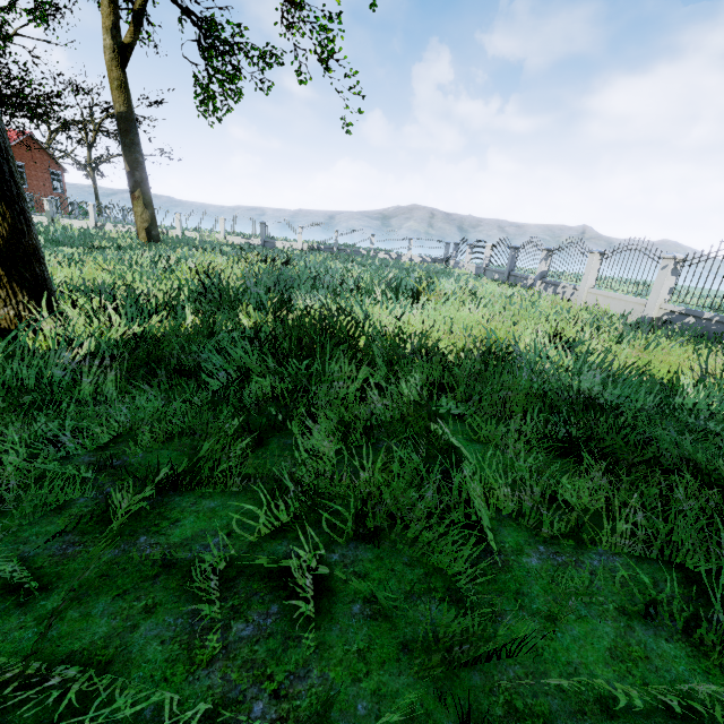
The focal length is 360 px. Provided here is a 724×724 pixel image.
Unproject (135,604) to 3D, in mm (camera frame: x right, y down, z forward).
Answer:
(-1135, 1214, 1812)

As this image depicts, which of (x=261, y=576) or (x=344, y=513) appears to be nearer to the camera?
(x=261, y=576)

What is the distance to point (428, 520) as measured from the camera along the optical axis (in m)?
2.26

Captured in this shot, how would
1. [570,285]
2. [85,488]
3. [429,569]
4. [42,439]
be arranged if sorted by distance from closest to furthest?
[429,569] < [85,488] < [42,439] < [570,285]

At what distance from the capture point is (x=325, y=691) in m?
1.55

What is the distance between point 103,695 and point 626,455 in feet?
14.5

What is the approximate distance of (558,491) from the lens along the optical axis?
9.77 feet

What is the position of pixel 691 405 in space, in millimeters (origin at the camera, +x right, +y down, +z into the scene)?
(4633, 612, 5086)

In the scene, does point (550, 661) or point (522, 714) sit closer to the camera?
point (522, 714)

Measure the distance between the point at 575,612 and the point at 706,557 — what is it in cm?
130

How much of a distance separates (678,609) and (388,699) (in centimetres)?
181

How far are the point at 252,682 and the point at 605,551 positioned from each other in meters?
2.31

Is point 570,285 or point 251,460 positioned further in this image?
point 570,285

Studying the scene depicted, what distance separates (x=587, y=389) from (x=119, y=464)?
5115mm

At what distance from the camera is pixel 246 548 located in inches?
86.4

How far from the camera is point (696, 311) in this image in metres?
9.44

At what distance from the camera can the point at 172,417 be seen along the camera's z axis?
10.7 ft

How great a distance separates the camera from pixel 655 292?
10.5 meters

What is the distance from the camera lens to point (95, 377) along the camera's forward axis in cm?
370

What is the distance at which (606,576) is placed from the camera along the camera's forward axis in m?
2.27

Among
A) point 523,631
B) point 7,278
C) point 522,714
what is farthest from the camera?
point 7,278

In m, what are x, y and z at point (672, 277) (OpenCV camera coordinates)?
(8.80, -2.39, 10.26)

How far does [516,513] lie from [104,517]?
2843mm
